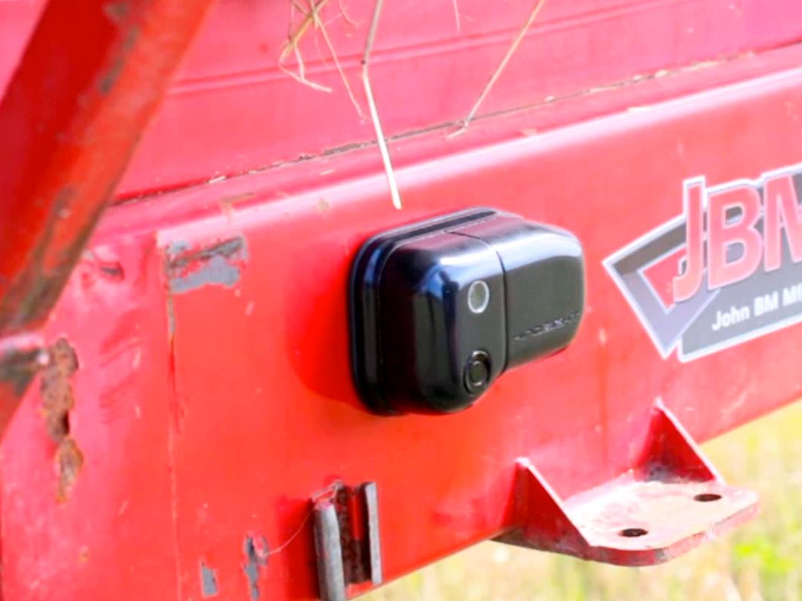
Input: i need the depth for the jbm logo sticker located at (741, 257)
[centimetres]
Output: 140.4 cm
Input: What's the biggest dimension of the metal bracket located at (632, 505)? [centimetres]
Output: 13.0 cm
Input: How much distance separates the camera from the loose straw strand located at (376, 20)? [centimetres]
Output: 117.5 cm
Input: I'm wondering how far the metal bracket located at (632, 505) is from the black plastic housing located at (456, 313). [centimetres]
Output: 21.3 cm
